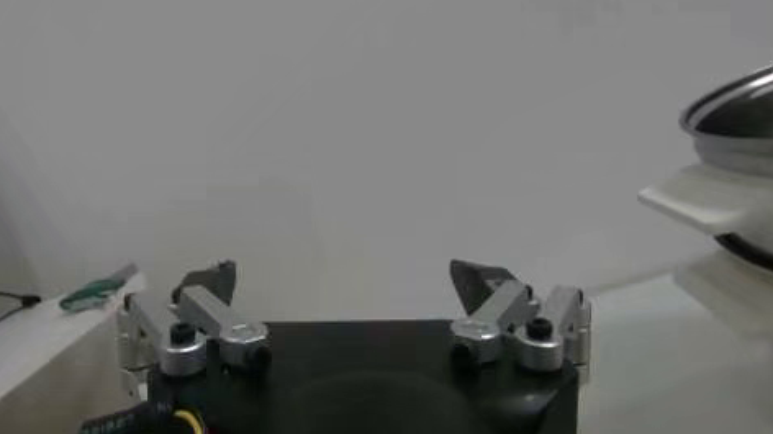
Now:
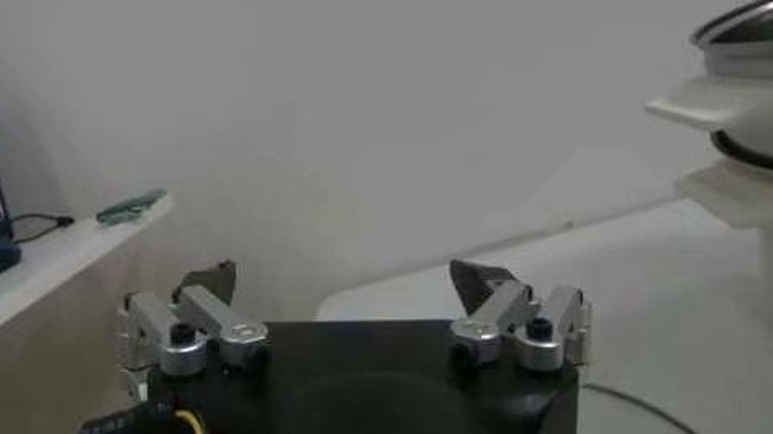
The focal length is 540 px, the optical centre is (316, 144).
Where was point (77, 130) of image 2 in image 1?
[48, 200]
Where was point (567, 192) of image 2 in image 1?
[558, 264]
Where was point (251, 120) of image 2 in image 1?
[229, 190]
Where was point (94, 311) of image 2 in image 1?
[61, 394]
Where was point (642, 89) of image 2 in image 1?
[629, 157]
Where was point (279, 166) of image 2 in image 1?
[258, 238]
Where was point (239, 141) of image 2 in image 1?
[217, 212]
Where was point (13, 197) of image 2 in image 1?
out of view
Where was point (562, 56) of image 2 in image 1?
[547, 124]
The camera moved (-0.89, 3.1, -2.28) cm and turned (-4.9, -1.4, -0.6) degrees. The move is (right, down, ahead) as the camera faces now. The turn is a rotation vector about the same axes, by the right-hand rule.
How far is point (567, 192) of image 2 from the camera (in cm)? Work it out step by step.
Match in image 1: (558, 264)
Lens distortion: small
With the camera's turn undone = (558, 264) rotated by (4.9, 1.4, 0.6) degrees = (569, 220)
Parallax in y = 220 - 192 = 28 px
Pixels from centre = 220 - 144 = 76 px
Depth = (focal length × move down - pixels from centre × move ahead) / parallax = (540 × 3.1 - 76 × (-2.28)) / 28 = (1674 - (-173.28)) / 28 = 1847.28 / 28 = 66.0 cm
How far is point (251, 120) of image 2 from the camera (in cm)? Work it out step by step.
Match in image 1: (229, 190)
Lens distortion: small
With the camera's turn undone = (229, 190) rotated by (4.9, 1.4, 0.6) degrees = (243, 143)
Parallax in y = 143 - 120 = 23 px
Pixels from centre = 143 - 144 = -1 px
Depth = (focal length × move down - pixels from centre × move ahead) / parallax = (540 × 3.1 - (-1) × (-2.28)) / 23 = (1674 - 2.28) / 23 = 1671.72 / 23 = 72.7 cm
